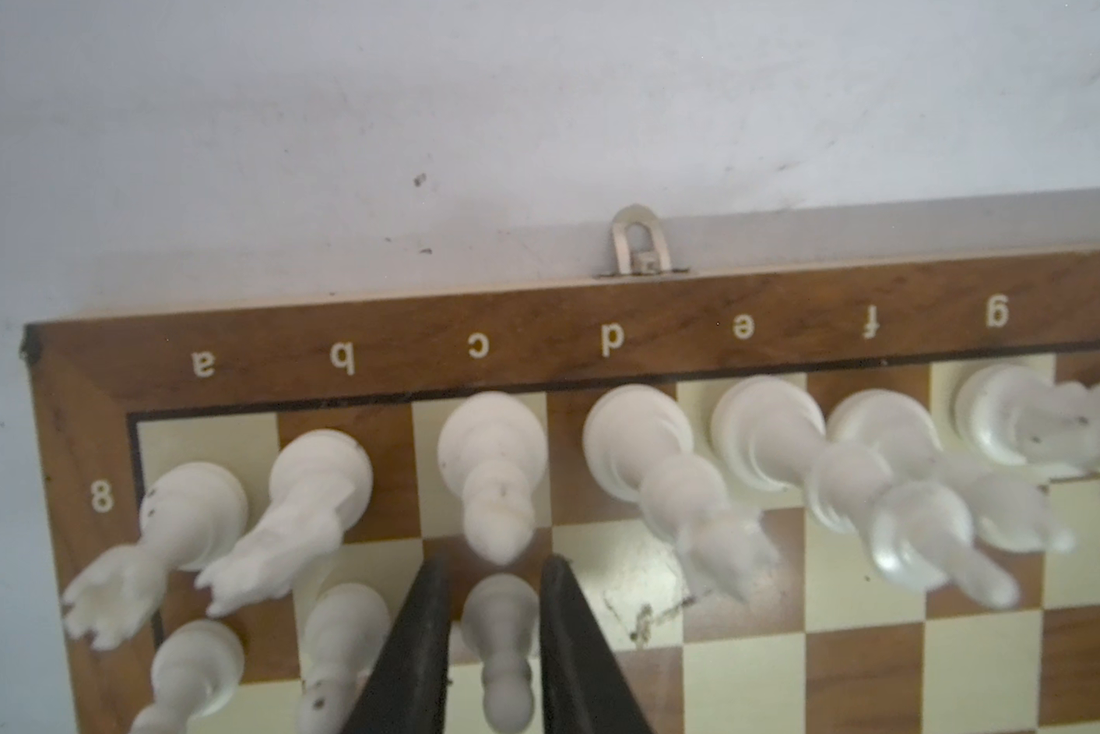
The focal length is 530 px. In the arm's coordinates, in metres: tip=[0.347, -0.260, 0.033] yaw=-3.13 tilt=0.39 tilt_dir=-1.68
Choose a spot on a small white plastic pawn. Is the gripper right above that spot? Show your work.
Small white plastic pawn: at (500, 633)
Where the gripper would land: (490, 566)
Gap right in the image ≈ 0.002 m
Gap up in the image ≈ -0.008 m
Image right, in the arm's axes = (cos(yaw), sin(yaw)) = (cos(-3.13), sin(-3.13)) = (-1.000, -0.012)
Image up, in the arm's axes = (-sin(yaw), cos(yaw)) = (0.012, -1.000)
Move = gap right · image right + gap up · image up = 0.002 · (-1.000, -0.012) + (-0.008) · (0.012, -1.000) = (-0.002, 0.008) m
New position = tip + move = (0.347, -0.260) + (-0.002, 0.008) = (0.345, -0.252) m
Distance to move = √((-0.002)² + 0.008²) = 0.008 m
Lined up (within 0.02 m)? 0.008 < 0.02, so yes
